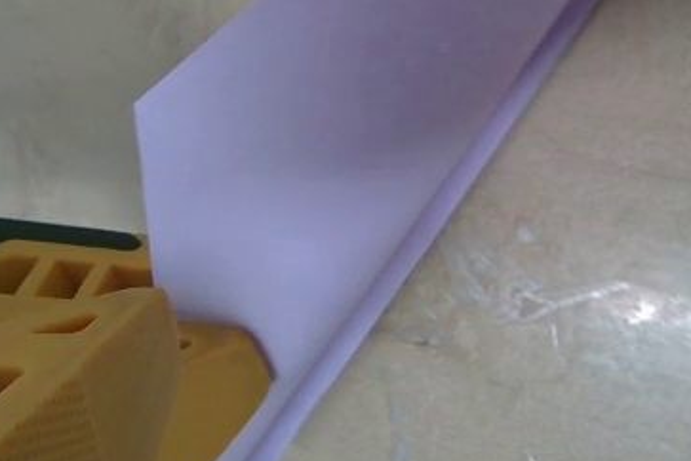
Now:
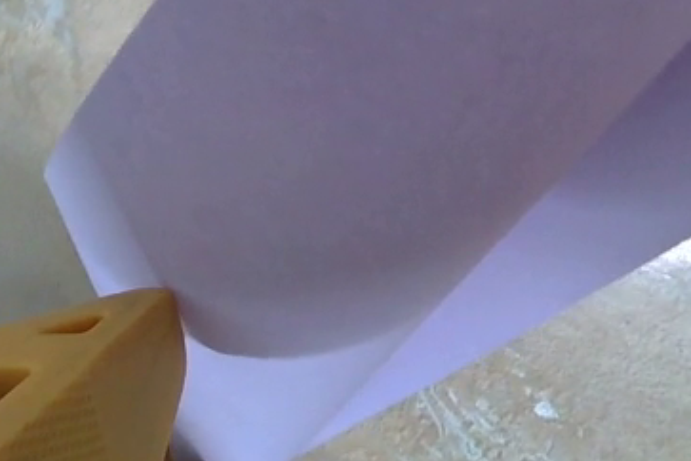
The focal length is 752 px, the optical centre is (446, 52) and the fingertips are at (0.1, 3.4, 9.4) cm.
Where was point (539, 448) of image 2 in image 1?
[524, 274]
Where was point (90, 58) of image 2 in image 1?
out of view
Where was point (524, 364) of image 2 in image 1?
[509, 194]
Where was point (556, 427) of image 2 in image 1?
[535, 249]
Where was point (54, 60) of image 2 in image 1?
[192, 3]
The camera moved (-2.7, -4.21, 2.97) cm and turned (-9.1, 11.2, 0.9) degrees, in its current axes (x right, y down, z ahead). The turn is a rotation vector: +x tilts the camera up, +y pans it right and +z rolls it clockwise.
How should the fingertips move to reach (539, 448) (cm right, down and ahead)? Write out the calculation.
Match in image 1: (524, 274)
Lens distortion: small
With the camera's turn undone = (524, 274) rotated by (9.1, -11.2, -0.9) degrees = (379, 148)
Parallax in y = 148 - 448 = -300 px
Pixels from centre = 148 - 52 = 96 px
Depth = (focal length × move down - pixels from centre × move ahead) / parallax = (752 × (-4.21) - 96 × 2.97) / (-300) = (-3165.92 - 285.12) / (-300) = -3451.04 / (-300) = 11.5 cm
Right of the camera = (x - centre x) × depth / focal length = (539 - 446) × 11.5 / 752 = 1.4 cm
Down from the camera = (y - centre y) × depth / focal length = (448 - 52) × 11.5 / 752 = 6.1 cm
Offset = (right, down, depth) - fingertips = (1.4, 6.1, 11.5) - (0.1, 3.4, 9.4) = (1.3, 2.7, 2.1) cm
Between the fingers? no
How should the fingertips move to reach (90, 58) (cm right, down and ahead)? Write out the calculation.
Match in image 1: out of view, so can't triangulate
Estimated depth ≈ 13.9 cm
Right of the camera = (x - centre x) × depth / focal length = (90 - 446) × 13.9 / 752 = -6.6 cm
Down from the camera = (y - centre y) × depth / focal length = (58 - 52) × 13.9 / 752 = 0.1 cm
Offset = (right, down, depth) - fingertips = (-6.6, 0.1, 13.9) - (0.1, 3.4, 9.4) = (-6.7, -3.3, 4.5) cm
Between the fingers? no
